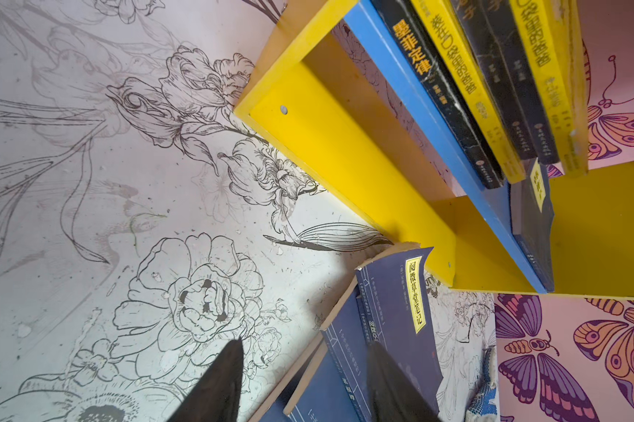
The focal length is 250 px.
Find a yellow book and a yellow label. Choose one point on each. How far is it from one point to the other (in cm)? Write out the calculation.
Yellow book: at (438, 17), depth ≈ 14.4 cm
Yellow label: at (411, 262), depth ≈ 32.1 cm
Gap in the image plane ≈ 17.8 cm
Depth gap = 32.1 - 14.4 = 17.7 cm
Distance = √(gap in the image plane² + depth gap²) = √(17.8² + 17.7²) = 25.1 cm
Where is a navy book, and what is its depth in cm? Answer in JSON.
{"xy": [321, 412], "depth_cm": 21.8}
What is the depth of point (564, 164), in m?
0.211
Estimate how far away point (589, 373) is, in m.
0.536
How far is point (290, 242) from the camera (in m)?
0.260
